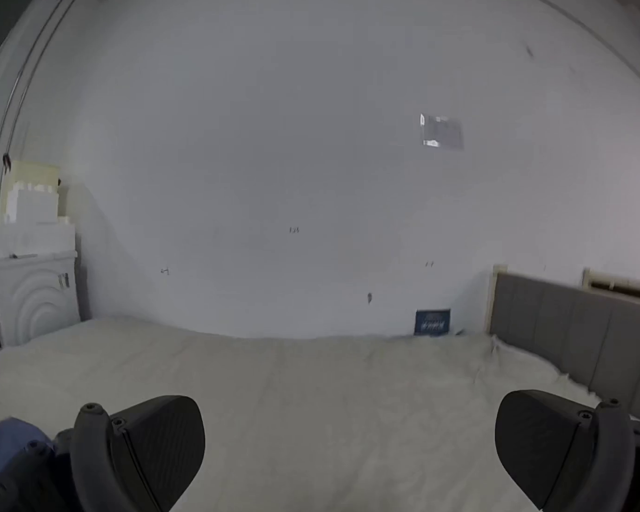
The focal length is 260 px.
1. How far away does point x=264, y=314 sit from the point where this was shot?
roughly 1151 mm
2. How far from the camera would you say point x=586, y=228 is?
roughly 1071 mm
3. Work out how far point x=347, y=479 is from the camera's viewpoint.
roughly 359 mm
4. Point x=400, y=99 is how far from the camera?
roughly 1088 mm
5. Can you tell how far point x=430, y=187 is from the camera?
roughly 1109 mm
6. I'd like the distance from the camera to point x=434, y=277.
roughly 1130 mm
